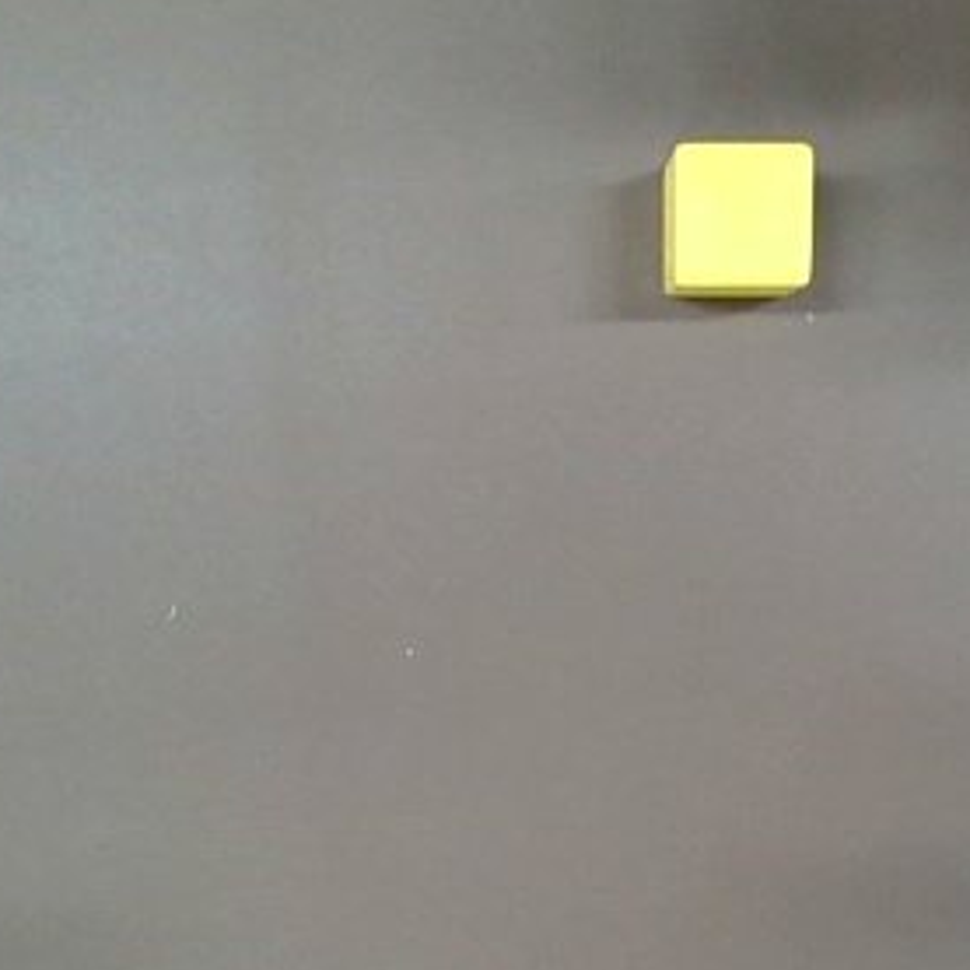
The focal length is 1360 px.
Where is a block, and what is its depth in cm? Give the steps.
Location: (740, 218)
Edge pixels: (737, 141), (737, 299)
Apparent size = 299 - 141 = 158 px
Real size ~ 5.4 cm
Distance from the camera = focal length * real size / apparent size = 1360 * 5.4 / 158 = 46.5 cm
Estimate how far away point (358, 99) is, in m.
0.521
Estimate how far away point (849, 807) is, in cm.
57.1
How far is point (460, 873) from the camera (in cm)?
57.5
